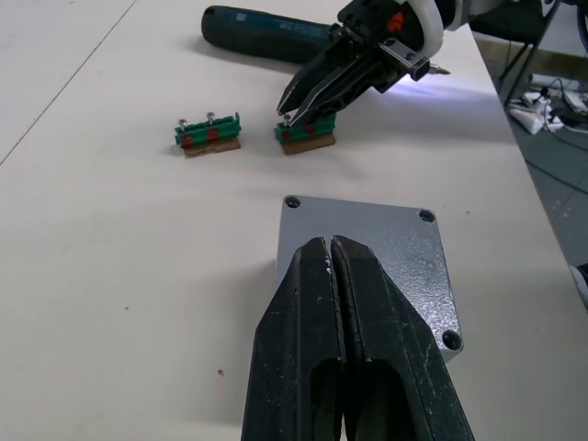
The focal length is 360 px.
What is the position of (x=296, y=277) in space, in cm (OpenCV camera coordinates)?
(0.0, 1.1, 7.4)

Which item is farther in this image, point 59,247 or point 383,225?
point 59,247

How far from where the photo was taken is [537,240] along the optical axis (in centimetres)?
25.1

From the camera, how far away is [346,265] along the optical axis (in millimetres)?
76

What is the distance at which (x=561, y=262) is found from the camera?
241 millimetres

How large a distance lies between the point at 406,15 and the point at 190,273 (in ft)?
0.694

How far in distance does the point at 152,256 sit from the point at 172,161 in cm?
8.1

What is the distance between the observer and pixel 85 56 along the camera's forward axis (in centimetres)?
33.5

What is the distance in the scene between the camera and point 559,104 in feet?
4.493

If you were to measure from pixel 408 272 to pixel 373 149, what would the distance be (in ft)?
0.517

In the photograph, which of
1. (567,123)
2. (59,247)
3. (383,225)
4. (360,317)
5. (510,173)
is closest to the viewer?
(360,317)

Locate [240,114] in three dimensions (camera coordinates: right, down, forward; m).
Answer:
(-0.045, -0.087, 0.296)

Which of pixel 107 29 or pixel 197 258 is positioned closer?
pixel 197 258

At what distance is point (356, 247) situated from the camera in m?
0.085

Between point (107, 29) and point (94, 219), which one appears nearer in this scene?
point (94, 219)

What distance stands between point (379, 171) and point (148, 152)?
17.1 cm

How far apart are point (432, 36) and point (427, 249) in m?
0.162

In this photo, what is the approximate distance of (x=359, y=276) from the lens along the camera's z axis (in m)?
0.072

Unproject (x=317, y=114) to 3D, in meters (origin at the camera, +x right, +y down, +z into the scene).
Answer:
(0.016, -0.077, 0.264)

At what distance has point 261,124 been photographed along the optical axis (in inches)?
11.44

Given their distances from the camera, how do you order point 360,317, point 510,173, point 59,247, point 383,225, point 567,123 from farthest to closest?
point 567,123, point 510,173, point 59,247, point 383,225, point 360,317

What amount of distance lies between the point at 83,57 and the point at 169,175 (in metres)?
0.183

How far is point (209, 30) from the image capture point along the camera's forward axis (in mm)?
344
